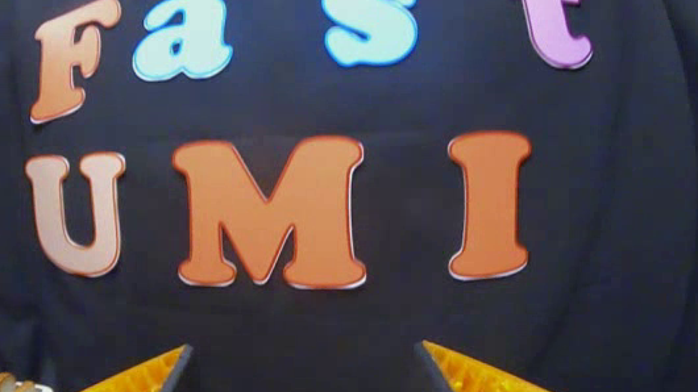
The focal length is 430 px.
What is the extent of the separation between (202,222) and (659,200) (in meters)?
0.941

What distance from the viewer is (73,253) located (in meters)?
0.807

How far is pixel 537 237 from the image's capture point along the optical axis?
76.8 centimetres

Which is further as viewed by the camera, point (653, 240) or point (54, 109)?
point (54, 109)

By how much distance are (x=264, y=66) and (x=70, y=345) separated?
0.864 meters

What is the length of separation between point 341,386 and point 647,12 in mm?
1151

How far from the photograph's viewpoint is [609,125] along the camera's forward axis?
759 millimetres

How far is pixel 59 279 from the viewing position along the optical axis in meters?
0.822

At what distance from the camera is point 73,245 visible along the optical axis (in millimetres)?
808

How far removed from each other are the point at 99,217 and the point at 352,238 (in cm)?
53.0

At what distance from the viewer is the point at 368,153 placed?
778 millimetres

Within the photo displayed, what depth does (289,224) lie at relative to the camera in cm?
77.2

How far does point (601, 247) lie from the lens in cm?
76.3

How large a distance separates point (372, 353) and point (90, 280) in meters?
0.624

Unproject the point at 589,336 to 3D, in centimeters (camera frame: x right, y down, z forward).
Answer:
(50.9, 34.0, 76.2)

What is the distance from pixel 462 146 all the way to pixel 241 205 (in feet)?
1.399

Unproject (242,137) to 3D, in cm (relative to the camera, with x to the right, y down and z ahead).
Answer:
(-19.8, -12.6, 78.7)

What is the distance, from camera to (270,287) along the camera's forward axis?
77.7cm

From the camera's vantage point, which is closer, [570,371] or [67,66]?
[570,371]

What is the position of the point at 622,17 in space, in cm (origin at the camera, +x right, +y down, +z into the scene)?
(63.6, -44.5, 75.6)
